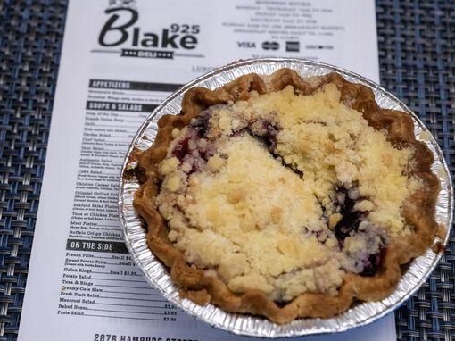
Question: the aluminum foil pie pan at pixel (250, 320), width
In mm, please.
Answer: About 196 millimetres.

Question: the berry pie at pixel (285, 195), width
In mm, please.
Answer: About 181 millimetres.

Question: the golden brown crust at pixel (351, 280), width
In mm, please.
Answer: About 177 millimetres.

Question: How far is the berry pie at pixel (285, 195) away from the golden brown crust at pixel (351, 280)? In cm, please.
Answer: About 6.6 centimetres.

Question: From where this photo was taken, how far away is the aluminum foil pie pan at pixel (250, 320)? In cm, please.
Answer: About 49.0 centimetres.

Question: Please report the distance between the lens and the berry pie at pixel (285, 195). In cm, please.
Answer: About 51.2 centimetres.

